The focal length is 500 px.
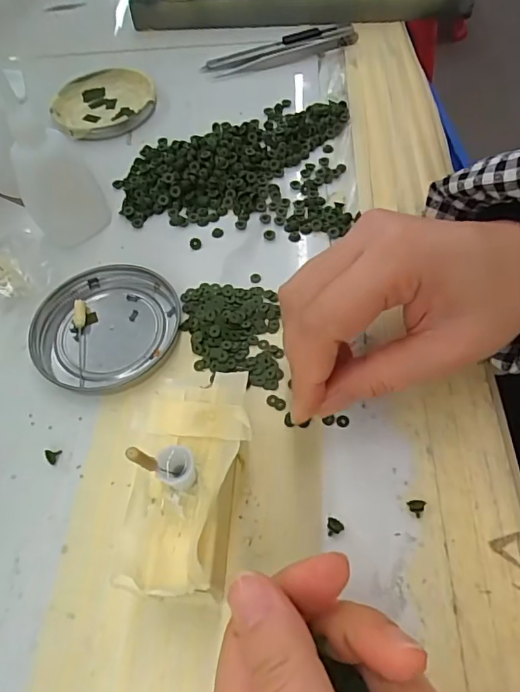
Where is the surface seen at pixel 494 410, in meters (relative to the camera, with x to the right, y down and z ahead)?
(0.110, 0.030, 0.235)

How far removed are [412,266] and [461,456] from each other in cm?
9.6

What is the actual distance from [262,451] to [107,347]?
10.4 centimetres

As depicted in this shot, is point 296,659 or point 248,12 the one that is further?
point 248,12

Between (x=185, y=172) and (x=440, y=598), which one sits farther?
(x=185, y=172)

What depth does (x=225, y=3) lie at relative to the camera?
42.4 cm

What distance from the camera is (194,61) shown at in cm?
41.6

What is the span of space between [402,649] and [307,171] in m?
0.276

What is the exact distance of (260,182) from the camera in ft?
1.065

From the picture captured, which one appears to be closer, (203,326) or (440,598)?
(440,598)

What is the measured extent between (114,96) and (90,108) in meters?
0.022

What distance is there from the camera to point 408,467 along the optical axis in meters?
0.224

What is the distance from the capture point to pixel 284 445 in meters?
0.233

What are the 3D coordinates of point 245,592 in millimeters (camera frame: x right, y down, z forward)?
(-4, 73, 150)

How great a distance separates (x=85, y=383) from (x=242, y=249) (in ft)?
0.390

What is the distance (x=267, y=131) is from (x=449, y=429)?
0.247 meters

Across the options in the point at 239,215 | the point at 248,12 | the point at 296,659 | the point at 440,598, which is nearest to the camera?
the point at 296,659

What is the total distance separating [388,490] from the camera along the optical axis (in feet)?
0.723

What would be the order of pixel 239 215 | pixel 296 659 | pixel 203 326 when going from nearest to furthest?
pixel 296 659
pixel 203 326
pixel 239 215

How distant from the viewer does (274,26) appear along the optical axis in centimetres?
43.8

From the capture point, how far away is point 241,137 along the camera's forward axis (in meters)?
0.344

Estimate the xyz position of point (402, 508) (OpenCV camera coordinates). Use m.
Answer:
(0.061, 0.070, 0.215)

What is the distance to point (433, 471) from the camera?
222 millimetres
